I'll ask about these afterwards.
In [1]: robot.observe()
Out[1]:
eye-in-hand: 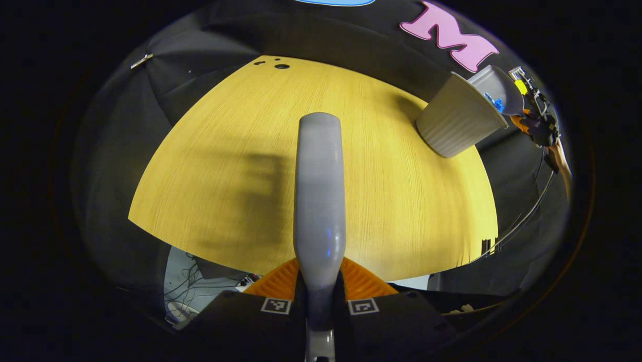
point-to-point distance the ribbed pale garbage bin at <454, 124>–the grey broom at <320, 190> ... 17.3 inches
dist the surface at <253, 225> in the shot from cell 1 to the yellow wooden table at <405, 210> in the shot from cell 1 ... 11.0 inches
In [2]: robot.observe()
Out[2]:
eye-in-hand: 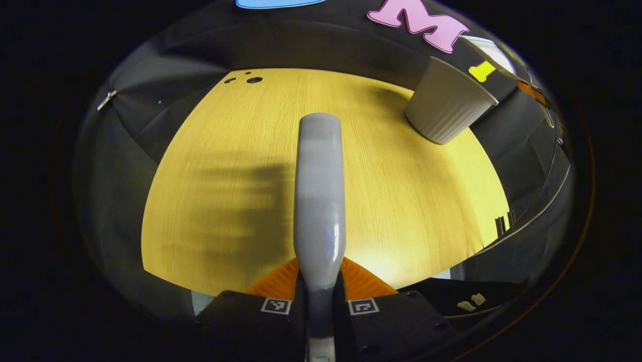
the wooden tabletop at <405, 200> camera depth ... 11.3 inches
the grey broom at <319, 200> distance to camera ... 4.3 inches
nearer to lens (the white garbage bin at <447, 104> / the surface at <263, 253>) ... the surface at <263, 253>
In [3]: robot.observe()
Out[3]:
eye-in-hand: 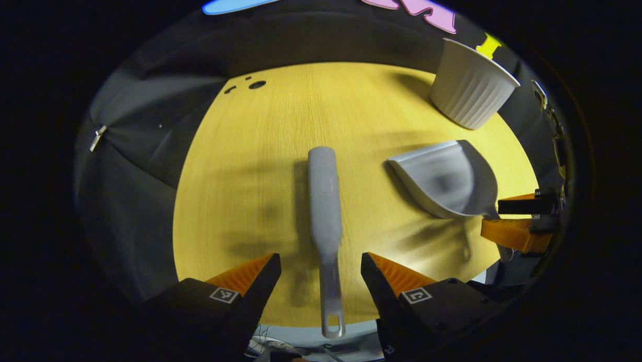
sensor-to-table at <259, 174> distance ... 11.2 inches
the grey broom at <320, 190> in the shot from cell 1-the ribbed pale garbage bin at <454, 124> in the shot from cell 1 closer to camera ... the grey broom
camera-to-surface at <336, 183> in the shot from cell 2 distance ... 4.5 inches
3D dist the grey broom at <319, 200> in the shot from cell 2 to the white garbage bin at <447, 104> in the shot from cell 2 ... 16.5 inches
